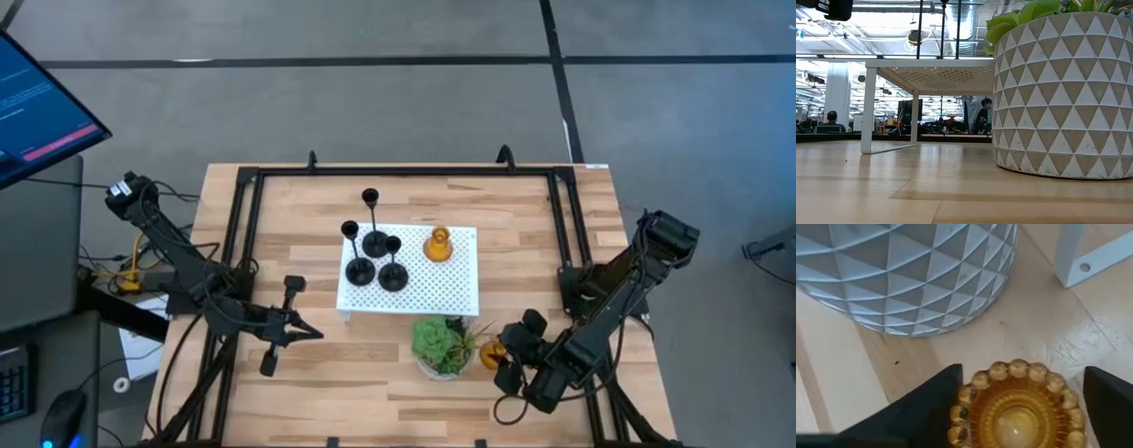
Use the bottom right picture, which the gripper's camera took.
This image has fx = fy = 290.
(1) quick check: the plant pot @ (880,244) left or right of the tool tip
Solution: left
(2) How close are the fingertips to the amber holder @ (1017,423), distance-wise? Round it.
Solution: 3 cm
